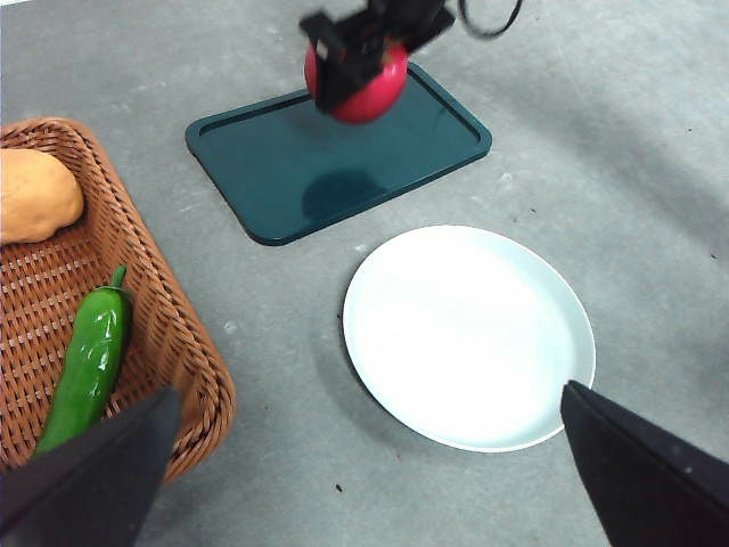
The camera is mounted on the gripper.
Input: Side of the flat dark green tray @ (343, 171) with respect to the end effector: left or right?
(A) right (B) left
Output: (B)
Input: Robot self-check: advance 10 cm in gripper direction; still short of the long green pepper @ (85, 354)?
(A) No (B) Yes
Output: (B)
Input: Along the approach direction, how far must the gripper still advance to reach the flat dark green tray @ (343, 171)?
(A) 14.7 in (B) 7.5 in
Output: (A)
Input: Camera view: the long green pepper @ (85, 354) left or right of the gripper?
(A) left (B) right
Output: (A)
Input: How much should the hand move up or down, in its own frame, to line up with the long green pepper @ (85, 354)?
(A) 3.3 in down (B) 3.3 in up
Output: (A)
